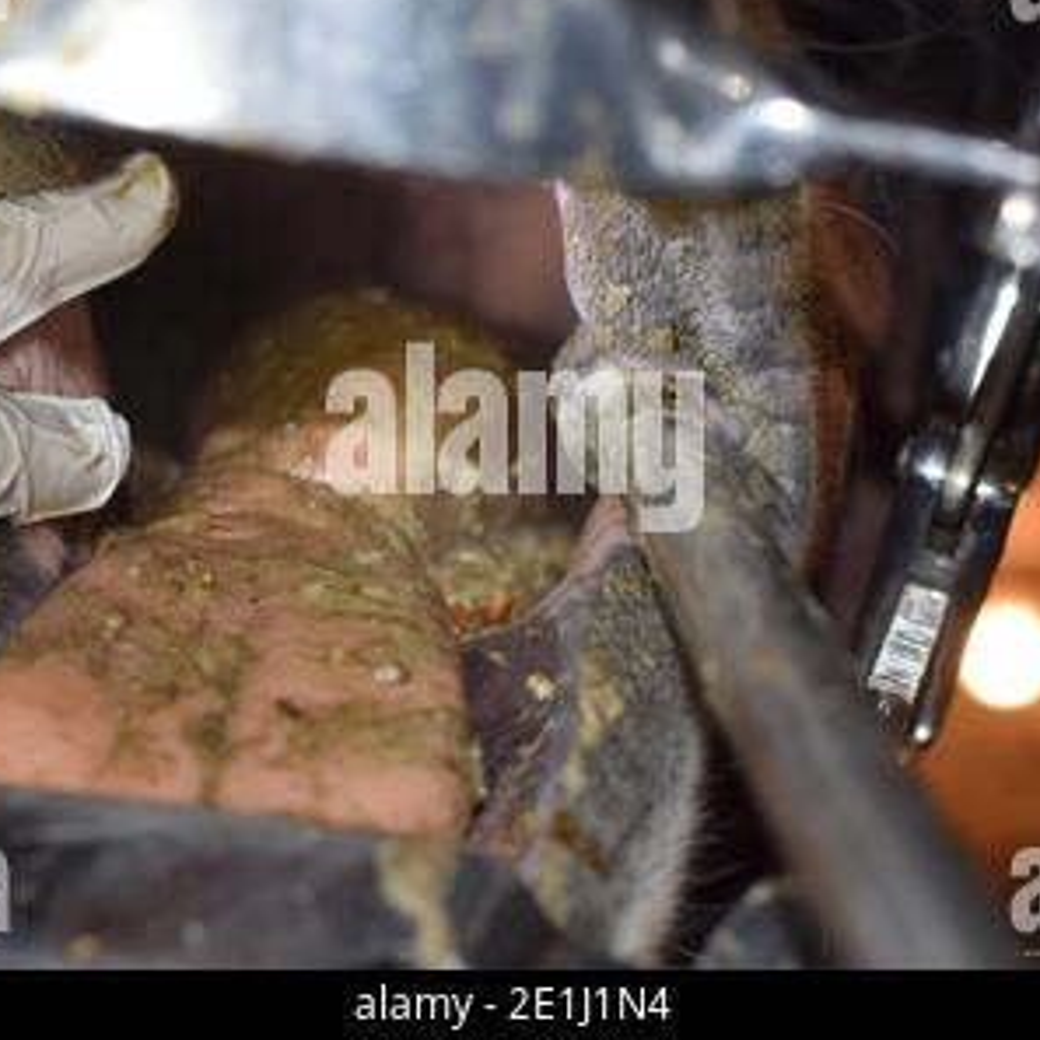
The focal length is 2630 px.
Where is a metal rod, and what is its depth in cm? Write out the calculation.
Position in the image: (821, 754)
Endpoints: (691, 530), (943, 968)
Size in the image = √((943 − 691)² + (968 − 530)²) = 505 px
Real size ≈ 7.6 cm
Distance = focal length × real size / size in the image = 2630 × 7.6 / 505 = 39.6 cm
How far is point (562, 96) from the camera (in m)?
0.38
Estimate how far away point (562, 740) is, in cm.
46.3
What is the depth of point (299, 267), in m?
0.68
